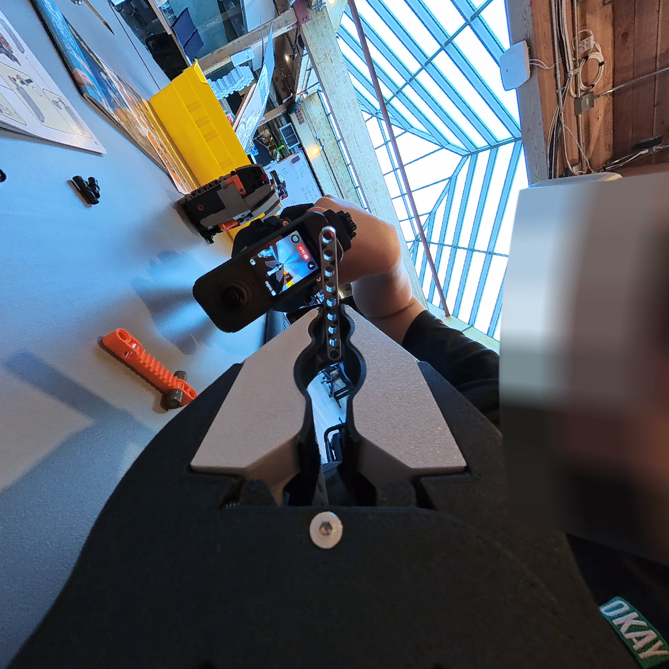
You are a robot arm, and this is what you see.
Operator: depth from camera for the surface at x=302, y=197
Reply in plain English.
Robot: Roughly 366.9 cm.
Operator: Order the surface at x=13, y=160 and the surface at x=128, y=486 by distance to the camera: which is closest? Reply in plain English.
Robot: The surface at x=128, y=486 is nearer the lens.
Operator: So is the surface at x=450, y=59 further from the camera than 1000 cm, would you say?
Robot: no
Operator: What is the depth value of the surface at x=354, y=277? Reply in plain English.
Robot: It's 30.7 cm away.
Operator: In the actual world, the surface at x=128, y=486 is how far from the surface at x=354, y=277? Reply in plain English.
Robot: Somewhere around 27.2 cm.
Operator: For this image, determine the depth of the surface at x=130, y=20. Reply in plain English.
Robot: Close to 319.3 cm.
